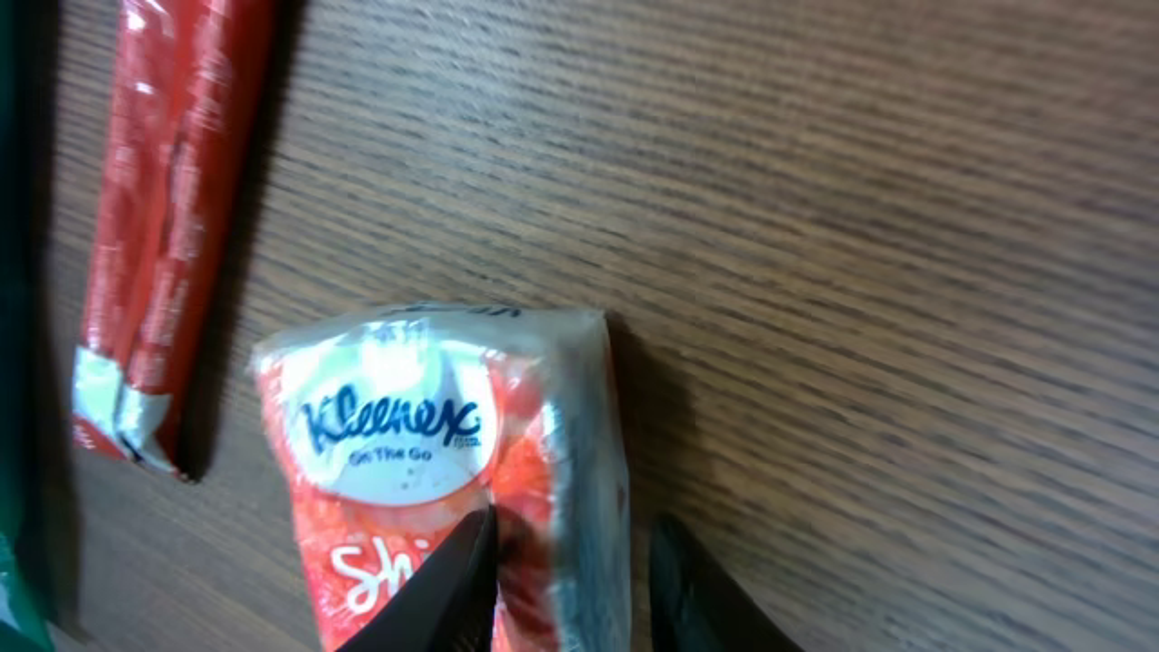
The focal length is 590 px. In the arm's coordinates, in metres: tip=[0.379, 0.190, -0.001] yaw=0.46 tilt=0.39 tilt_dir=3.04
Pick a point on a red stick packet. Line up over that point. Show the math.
Red stick packet: pixel (194, 42)
Spot straight below the gripper: (572, 540)
Gap right in the picture ≈ -0.072 m
Gap up in the picture ≈ 0.080 m
Picture right, in the arm's axes = (cos(yaw), sin(yaw)) = (cos(0.46), sin(0.46)) = (0.896, 0.444)
Picture up, in the arm's axes = (-sin(yaw), cos(yaw)) = (-0.444, 0.896)
Move = gap right × picture right + gap up × picture up = -0.072 × (0.896, 0.444) + 0.080 × (-0.444, 0.896) = (-0.100, 0.040) m
Target = tip + move = (0.379, 0.190) + (-0.100, 0.040) = (0.279, 0.230) m
Distance to move = √((-0.100)² + 0.040²) = 0.108 m
Already lined up (within 0.02 m)? 0.108 ≥ 0.02, so no
